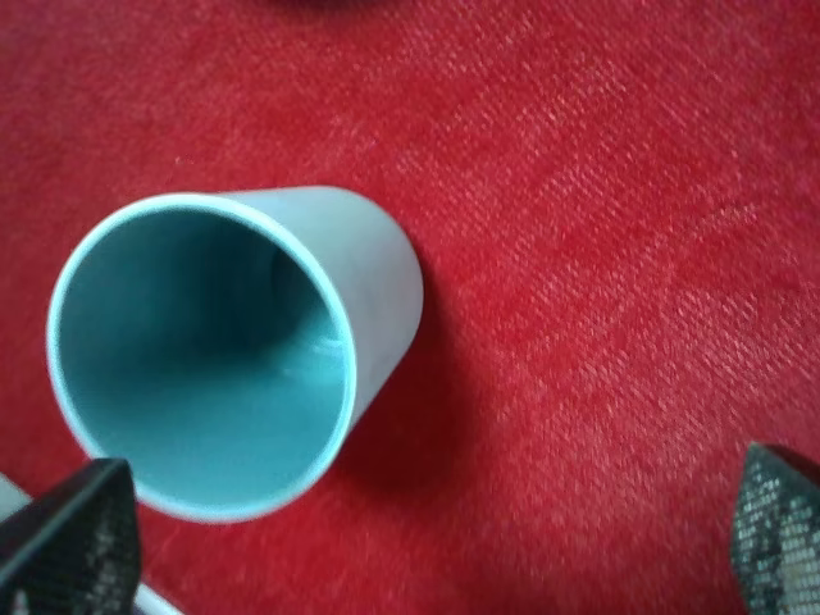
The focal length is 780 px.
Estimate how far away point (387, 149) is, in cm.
26.2
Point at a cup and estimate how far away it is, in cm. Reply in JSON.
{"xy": [226, 329], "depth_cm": 25.9}
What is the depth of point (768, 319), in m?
0.25
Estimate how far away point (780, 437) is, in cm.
25.5
